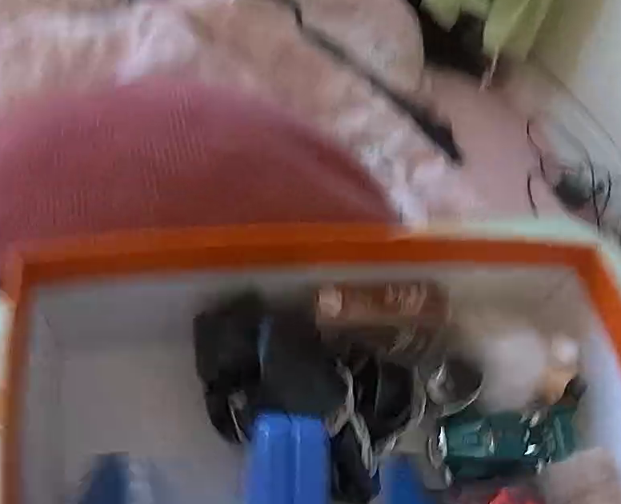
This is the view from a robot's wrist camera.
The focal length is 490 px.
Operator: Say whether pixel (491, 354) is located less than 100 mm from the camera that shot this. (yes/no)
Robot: no
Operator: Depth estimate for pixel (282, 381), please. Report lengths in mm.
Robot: I'd say 167 mm.
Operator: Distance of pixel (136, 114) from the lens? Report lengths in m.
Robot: Pixel (136, 114) sits about 0.266 m away.
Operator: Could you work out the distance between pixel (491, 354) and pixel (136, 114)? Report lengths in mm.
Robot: 225 mm or so.
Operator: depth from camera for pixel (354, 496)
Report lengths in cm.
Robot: 16.7 cm from the camera.
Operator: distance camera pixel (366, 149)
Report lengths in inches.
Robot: 23.4 in, roughly.
